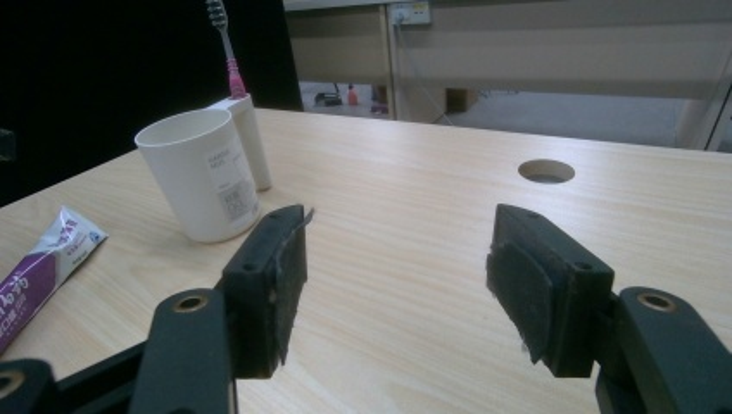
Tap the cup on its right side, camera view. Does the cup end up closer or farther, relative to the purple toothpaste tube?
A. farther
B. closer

B

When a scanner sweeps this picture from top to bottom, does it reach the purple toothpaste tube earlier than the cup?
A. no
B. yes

A

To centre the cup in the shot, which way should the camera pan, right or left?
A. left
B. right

A

